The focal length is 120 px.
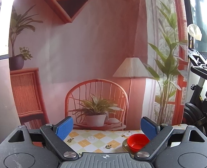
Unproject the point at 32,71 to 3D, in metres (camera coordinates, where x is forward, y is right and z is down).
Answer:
(0.645, -0.420, -0.079)

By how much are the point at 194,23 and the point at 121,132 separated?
5.303ft

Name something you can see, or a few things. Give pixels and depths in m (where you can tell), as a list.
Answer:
- red bowl [138,143]: 0.572 m
- exercise bike [205,102]
- printed backdrop [92,51]: 0.691 m
- table [97,140]: 0.662 m

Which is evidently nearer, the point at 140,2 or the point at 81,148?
the point at 81,148

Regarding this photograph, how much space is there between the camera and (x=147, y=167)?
46 millimetres

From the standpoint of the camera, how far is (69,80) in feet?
2.33

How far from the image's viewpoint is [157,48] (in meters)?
0.76

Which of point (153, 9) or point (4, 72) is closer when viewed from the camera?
point (153, 9)

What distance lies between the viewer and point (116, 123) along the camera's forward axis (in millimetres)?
862

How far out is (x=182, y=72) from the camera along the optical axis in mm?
827

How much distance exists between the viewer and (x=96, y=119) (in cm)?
83.3

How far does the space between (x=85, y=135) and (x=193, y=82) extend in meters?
1.09

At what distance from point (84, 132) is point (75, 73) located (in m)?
0.37

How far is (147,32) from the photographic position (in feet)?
2.35

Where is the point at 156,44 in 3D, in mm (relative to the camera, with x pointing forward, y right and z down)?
(749, 353, -265)

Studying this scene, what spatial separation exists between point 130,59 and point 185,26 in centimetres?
58.0

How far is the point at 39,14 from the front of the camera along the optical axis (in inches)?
22.52

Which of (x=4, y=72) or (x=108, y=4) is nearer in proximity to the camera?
(x=108, y=4)
